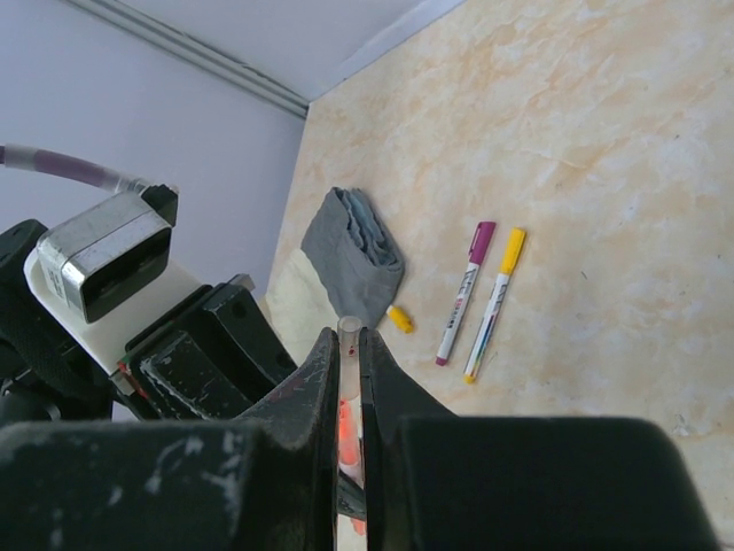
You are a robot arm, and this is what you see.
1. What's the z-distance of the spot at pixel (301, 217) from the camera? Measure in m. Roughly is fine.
0.76 m or so.
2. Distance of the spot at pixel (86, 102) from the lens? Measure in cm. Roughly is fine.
Depth: 70 cm.
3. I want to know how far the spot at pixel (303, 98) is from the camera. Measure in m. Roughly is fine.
Close to 0.89 m.
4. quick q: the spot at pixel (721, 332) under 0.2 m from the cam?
No
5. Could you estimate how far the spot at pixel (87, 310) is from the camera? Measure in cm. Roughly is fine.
Approximately 17 cm.
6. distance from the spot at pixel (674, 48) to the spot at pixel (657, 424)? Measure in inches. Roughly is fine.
roughly 10 in
